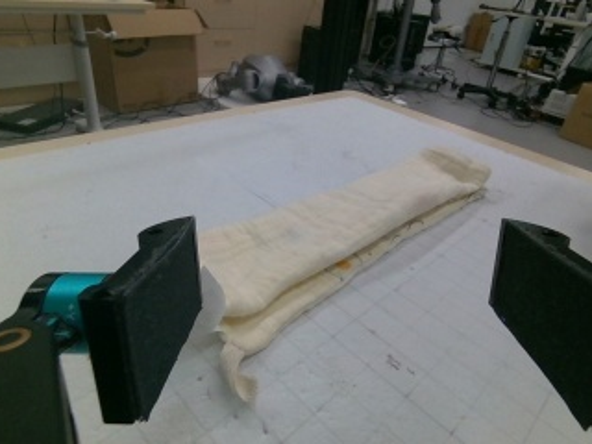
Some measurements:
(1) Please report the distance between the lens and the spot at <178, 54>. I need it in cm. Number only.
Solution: 235.4
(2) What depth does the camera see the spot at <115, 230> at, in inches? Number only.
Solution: 11.0
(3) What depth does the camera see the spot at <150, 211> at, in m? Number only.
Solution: 0.304
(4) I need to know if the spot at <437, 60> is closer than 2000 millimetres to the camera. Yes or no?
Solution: No.
